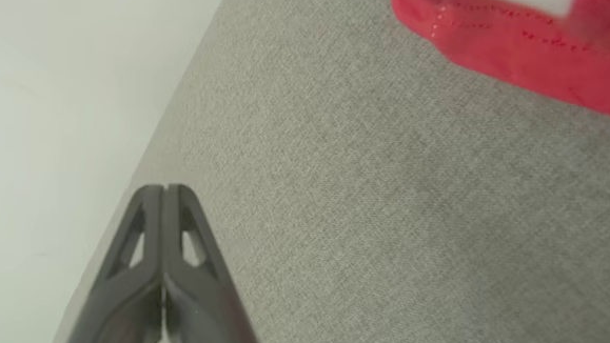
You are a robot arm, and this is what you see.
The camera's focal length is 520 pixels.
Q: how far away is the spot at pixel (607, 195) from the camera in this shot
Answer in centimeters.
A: 14.8 cm
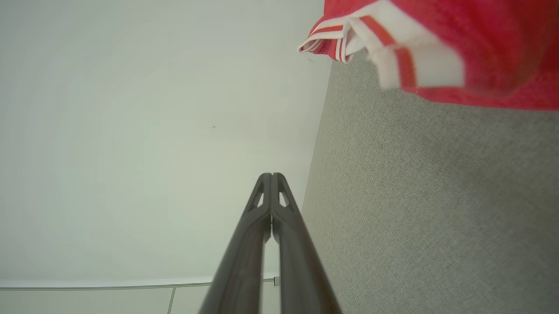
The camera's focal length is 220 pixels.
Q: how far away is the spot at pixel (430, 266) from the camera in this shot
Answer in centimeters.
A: 15.4 cm
